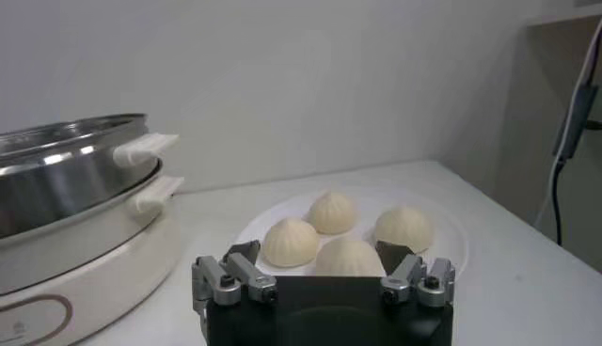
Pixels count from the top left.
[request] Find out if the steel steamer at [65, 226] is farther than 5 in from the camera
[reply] Yes.
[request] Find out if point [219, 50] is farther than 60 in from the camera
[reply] No.
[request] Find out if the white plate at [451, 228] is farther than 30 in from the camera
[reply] No.
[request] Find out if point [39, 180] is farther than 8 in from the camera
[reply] Yes.
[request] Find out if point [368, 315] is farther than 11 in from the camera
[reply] No.
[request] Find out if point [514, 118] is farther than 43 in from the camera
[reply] No.
